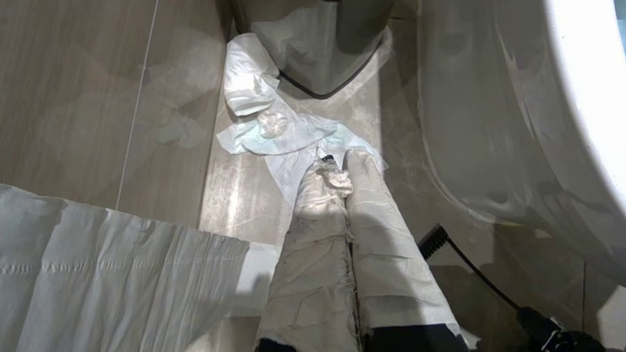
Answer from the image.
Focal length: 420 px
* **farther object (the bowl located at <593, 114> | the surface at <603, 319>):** surface at <603, 319>
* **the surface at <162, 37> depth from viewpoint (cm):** 42.0
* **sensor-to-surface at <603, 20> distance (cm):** 25.2
